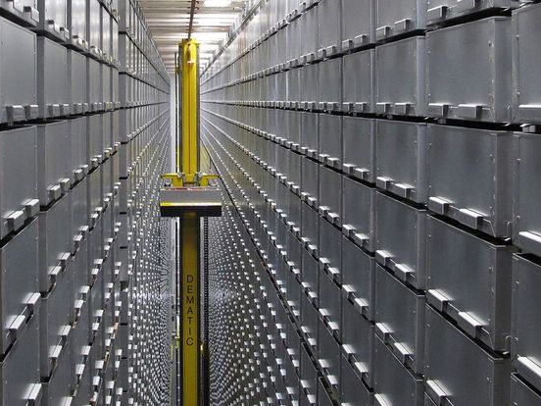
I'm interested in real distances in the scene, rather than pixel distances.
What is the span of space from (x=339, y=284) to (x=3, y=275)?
403cm

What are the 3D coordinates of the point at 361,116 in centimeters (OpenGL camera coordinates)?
(73, 70, -782)

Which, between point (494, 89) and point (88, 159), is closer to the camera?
point (494, 89)

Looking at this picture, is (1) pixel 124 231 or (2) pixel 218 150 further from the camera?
(2) pixel 218 150

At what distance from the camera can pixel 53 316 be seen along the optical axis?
6.96 m

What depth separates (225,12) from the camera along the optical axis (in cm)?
2182

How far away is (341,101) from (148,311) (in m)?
12.6

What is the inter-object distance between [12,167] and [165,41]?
2729cm

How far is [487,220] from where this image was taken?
4721 millimetres

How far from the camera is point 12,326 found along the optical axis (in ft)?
17.5

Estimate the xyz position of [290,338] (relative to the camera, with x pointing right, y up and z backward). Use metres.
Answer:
(0.24, -1.65, -11.86)

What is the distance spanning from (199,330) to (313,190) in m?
9.52

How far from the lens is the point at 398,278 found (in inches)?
254

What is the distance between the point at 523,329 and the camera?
436cm

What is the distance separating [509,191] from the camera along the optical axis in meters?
4.58

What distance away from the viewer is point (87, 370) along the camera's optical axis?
928 centimetres

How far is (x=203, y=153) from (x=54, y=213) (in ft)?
118

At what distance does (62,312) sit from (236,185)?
13899 mm

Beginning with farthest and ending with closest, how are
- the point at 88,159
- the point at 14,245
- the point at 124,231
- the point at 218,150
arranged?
the point at 218,150 > the point at 124,231 > the point at 88,159 > the point at 14,245

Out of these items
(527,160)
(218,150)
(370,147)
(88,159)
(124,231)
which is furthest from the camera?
(218,150)

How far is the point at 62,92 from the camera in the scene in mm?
7399

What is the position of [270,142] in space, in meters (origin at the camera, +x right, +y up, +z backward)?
(-0.01, 0.89, -14.47)
